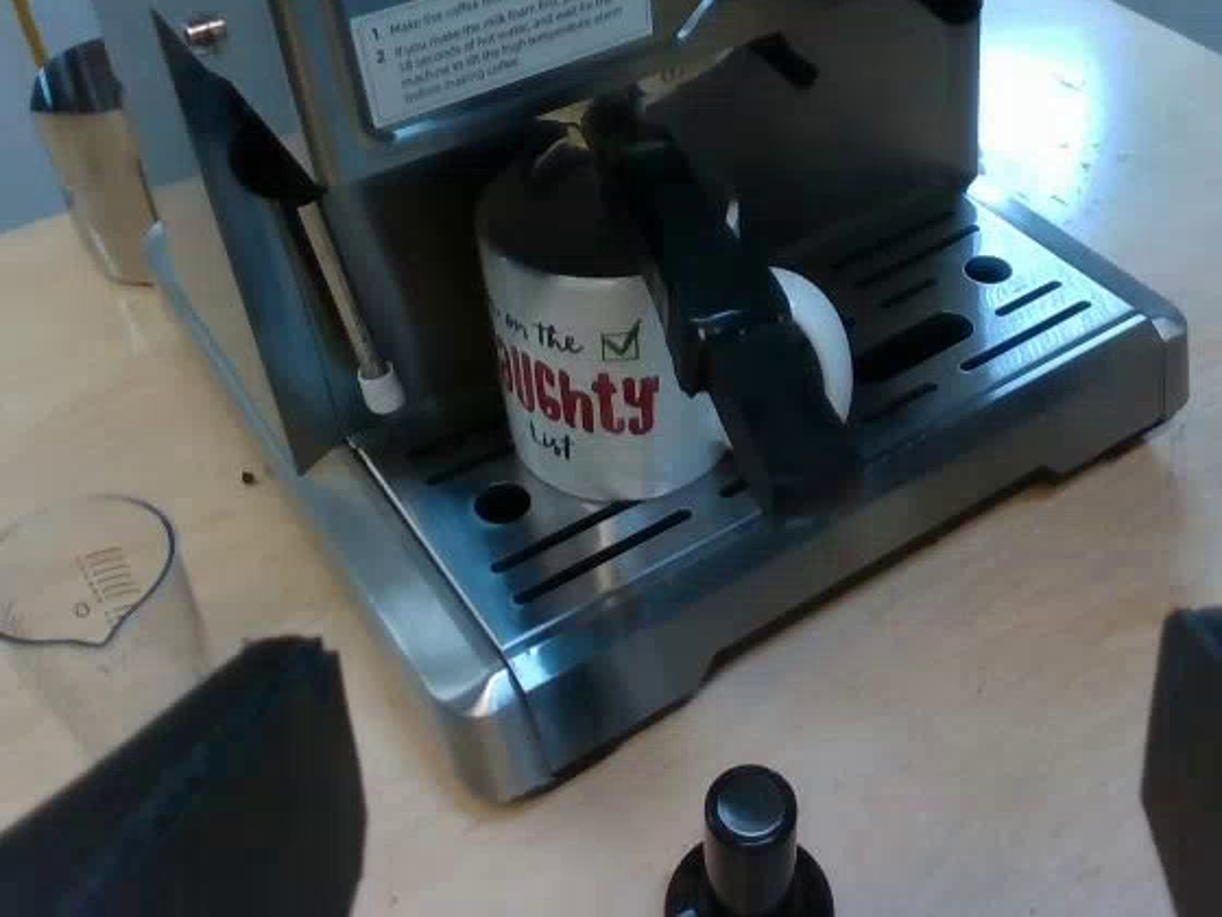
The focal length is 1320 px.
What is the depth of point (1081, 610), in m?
0.479
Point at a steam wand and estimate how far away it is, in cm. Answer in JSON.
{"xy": [350, 317], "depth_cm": 41.5}
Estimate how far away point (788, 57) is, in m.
0.403
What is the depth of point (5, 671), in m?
0.464
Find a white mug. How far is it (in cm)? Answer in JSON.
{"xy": [577, 385], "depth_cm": 40.2}
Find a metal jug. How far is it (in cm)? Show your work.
Position in the image: (88, 145)
Edge pixels: (63, 54), (127, 285)
Apparent size = √((127 - 63)² + (285 - 54)²) = 240 px
Real size ≈ 10.6 cm
Distance = focal length × real size / apparent size = 1320 × 10.6 / 240 = 58.3 cm
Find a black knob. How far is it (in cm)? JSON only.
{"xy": [747, 839], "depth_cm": 34.3}
